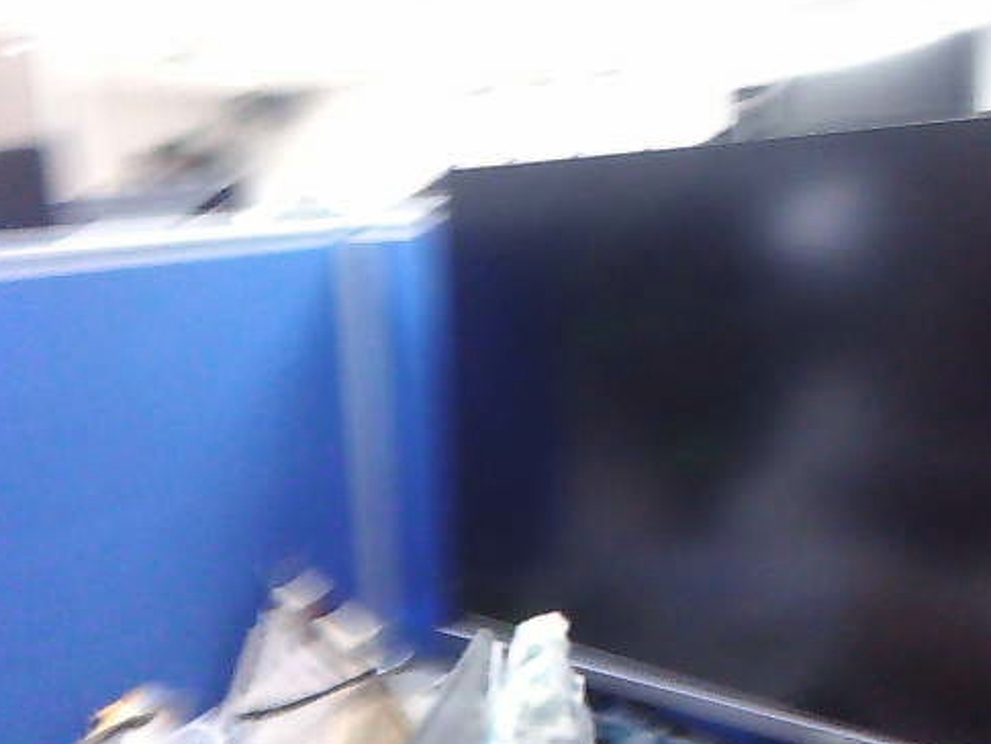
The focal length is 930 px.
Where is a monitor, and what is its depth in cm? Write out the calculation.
Pixel: (844, 428)
Endpoints: (840, 135), (840, 718)
Size in the image = 718 - 135 = 583 px
Actual size ≈ 33.6 cm
Depth = focal length · actual size / size in the image = 930 · 33.6 / 583 = 53.6 cm
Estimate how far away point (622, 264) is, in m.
0.578
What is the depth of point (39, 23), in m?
3.384
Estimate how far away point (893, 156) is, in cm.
47.7
